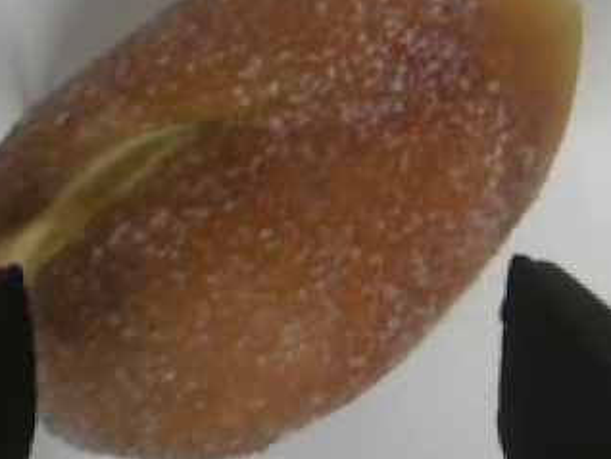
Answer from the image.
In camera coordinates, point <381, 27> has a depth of 120 millimetres.
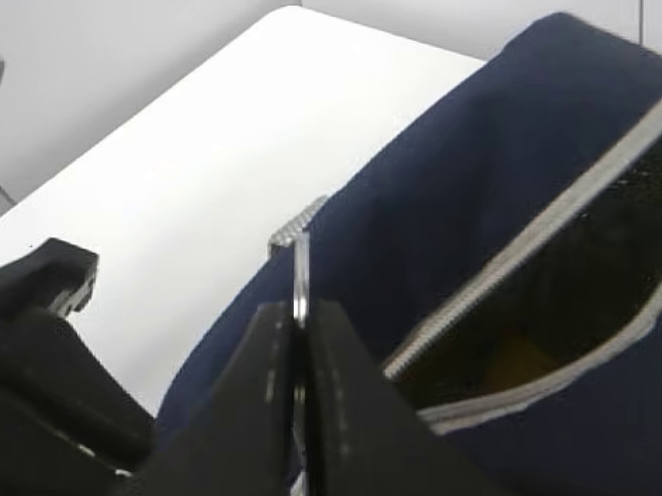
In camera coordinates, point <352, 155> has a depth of 562 millimetres.
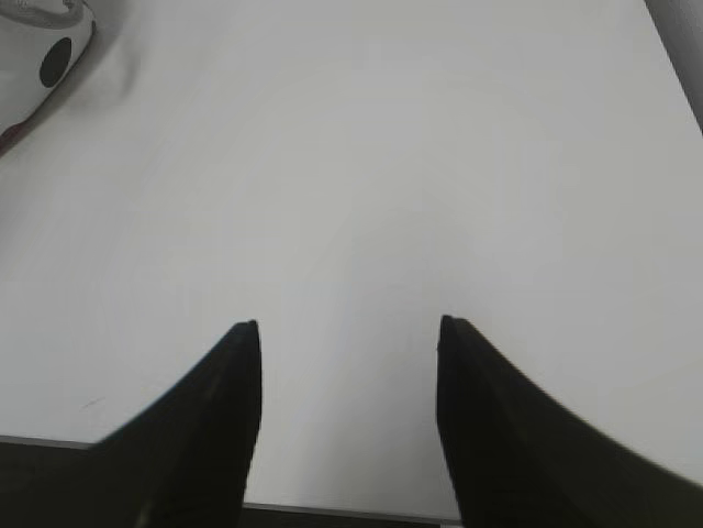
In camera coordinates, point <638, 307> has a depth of 381 millimetres.
